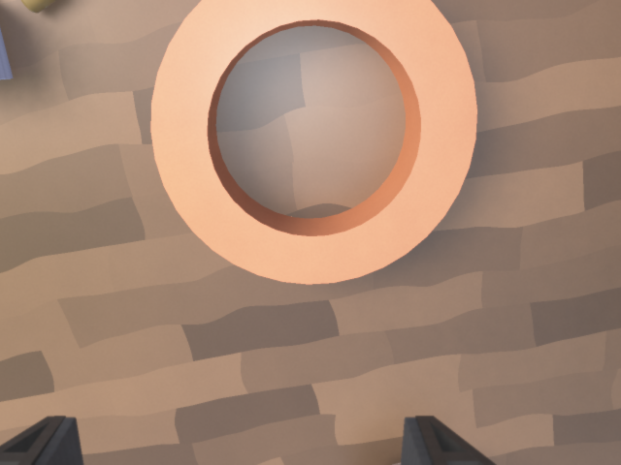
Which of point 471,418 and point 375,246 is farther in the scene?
point 471,418

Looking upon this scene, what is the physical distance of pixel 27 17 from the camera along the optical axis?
0.181 meters

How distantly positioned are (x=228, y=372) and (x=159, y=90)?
0.132 m

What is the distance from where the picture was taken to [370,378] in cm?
23.7

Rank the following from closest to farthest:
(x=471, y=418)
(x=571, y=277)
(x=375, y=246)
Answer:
1. (x=375, y=246)
2. (x=571, y=277)
3. (x=471, y=418)

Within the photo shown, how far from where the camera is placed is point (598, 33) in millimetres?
194

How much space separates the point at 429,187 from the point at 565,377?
129mm

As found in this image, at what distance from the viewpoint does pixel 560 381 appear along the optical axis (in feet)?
0.795

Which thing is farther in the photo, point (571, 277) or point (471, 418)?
point (471, 418)

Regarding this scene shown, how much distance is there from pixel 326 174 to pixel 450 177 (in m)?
0.050

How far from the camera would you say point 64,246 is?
8.25 inches

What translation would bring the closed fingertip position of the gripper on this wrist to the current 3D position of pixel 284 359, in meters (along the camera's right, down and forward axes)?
(0.002, 0.017, 0.132)

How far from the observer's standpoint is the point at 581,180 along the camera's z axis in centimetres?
21.2

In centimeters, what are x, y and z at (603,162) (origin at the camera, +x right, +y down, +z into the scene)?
(12.0, -2.9, 20.9)

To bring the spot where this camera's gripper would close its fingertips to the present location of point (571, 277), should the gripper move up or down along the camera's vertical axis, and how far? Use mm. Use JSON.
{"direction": "up", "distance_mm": 22}

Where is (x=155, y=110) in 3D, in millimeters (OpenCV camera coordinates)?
(-54, -42, 171)

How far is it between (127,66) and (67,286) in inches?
3.90

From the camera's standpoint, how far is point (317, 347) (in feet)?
0.756

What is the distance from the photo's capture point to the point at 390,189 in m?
0.195

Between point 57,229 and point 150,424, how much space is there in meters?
0.105

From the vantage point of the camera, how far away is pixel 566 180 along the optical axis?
0.211 meters

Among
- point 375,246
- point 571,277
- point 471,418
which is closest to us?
point 375,246

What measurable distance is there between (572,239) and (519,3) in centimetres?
10.1

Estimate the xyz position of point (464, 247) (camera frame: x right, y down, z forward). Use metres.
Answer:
(0.067, 0.007, 0.218)

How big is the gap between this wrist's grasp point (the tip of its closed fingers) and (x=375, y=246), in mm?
105

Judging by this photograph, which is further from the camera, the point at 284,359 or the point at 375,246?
the point at 284,359
